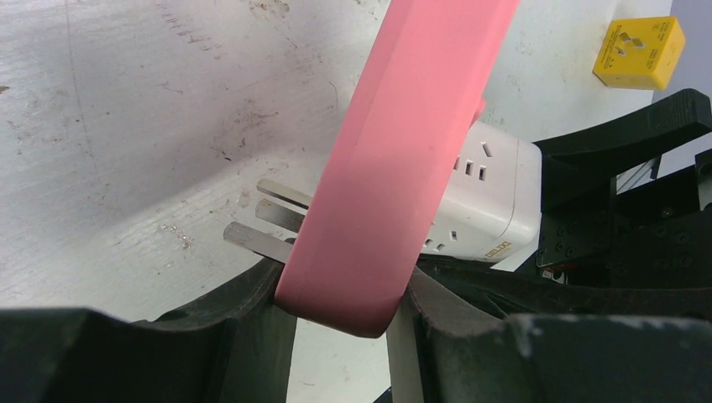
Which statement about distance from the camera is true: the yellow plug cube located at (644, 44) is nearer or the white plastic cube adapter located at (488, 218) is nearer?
the white plastic cube adapter is nearer
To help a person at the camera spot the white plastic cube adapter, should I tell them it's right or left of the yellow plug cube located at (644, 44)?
left
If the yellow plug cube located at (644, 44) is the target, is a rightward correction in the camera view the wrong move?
no
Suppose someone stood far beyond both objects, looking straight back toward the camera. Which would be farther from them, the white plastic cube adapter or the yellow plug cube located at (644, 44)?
the white plastic cube adapter
